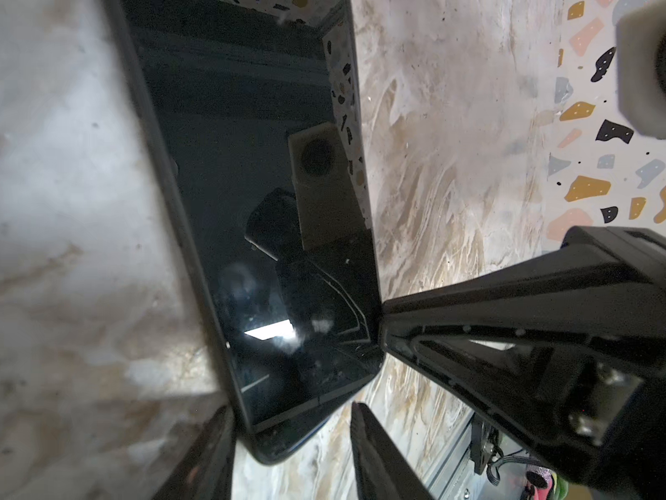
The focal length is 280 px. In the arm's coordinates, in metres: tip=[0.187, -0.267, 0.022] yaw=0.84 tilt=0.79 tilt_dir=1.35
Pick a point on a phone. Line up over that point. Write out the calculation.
Phone: pixel (232, 89)
Going straight down, the gripper lands at: (269, 409)
Gap right in the picture ~ -0.012 m
Gap up in the picture ~ 0.100 m
Picture right, in the arm's axes = (cos(yaw), sin(yaw)) = (cos(0.84), sin(0.84)) = (0.667, 0.745)
Picture up, in the arm's axes = (-sin(yaw), cos(yaw)) = (-0.745, 0.667)
Move = gap right * picture right + gap up * picture up = -0.012 * (0.667, 0.745) + 0.100 * (-0.745, 0.667) = (-0.083, 0.058) m
Goal = tip + move = (0.187, -0.267) + (-0.083, 0.058) = (0.104, -0.209) m
Length of the move = sqrt((-0.083)**2 + 0.058**2) = 0.101 m
Lined up already (within 0.02 m)? 0.101 >= 0.02, so no
